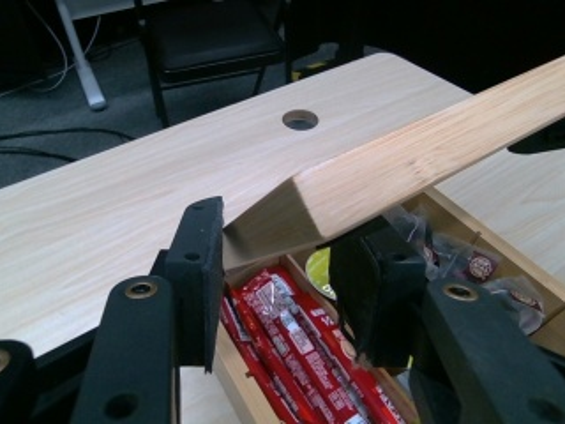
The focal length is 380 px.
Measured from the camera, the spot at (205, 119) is 53 cm away.
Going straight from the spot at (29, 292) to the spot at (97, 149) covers 126 cm.
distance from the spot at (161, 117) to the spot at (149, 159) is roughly 82 cm
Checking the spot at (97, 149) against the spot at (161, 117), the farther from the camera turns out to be the spot at (97, 149).
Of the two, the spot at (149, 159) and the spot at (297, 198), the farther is the spot at (149, 159).
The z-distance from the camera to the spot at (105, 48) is 197 cm.
